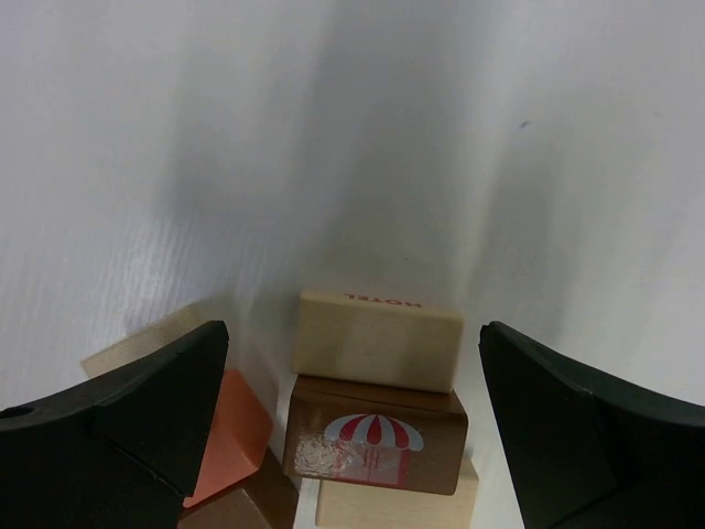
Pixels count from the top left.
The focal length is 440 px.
**Question:** Treated as a south-up map, would the pale block at x=354, y=336 lie to the north of the dark brown block at x=354, y=432?
A. no B. yes
**Answer:** A

**Question:** With pixel rows counted downward from the top edge, which has the smaller row number, the pale block at x=354, y=336 or the dark brown block at x=354, y=432?
A. the dark brown block B. the pale block
**Answer:** B

